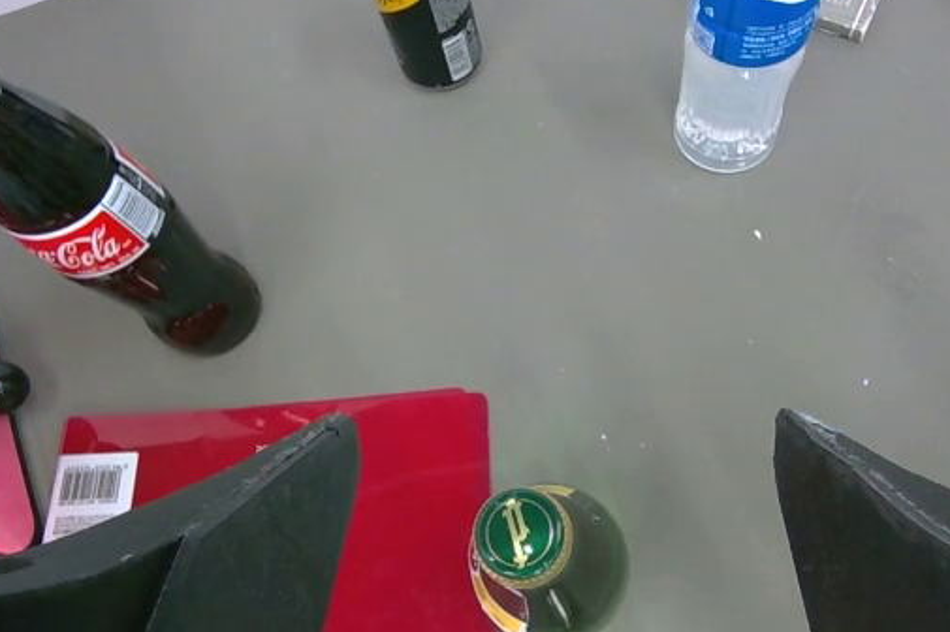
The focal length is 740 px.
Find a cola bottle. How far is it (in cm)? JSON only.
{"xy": [36, 168], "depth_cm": 28.0}
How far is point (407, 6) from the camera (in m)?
0.422
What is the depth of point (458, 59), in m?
0.470
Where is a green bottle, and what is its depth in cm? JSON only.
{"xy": [546, 548], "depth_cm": 20.3}
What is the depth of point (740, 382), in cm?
40.9
